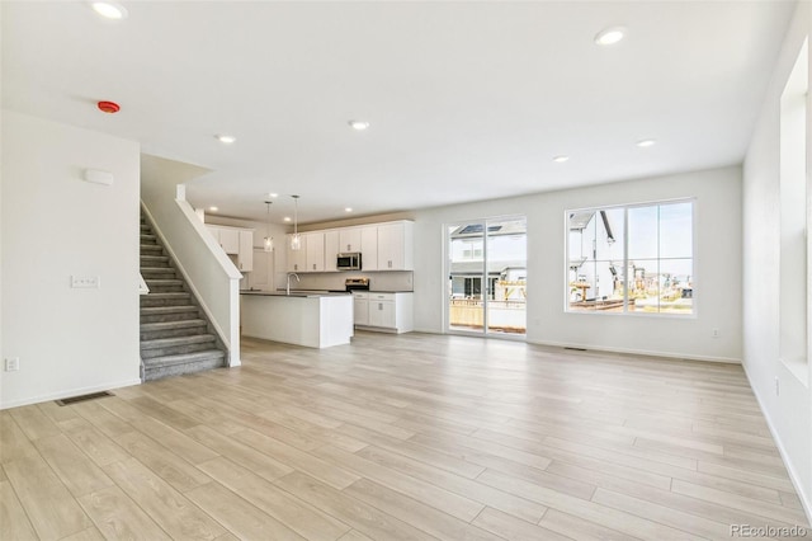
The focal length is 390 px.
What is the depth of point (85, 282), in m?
3.854
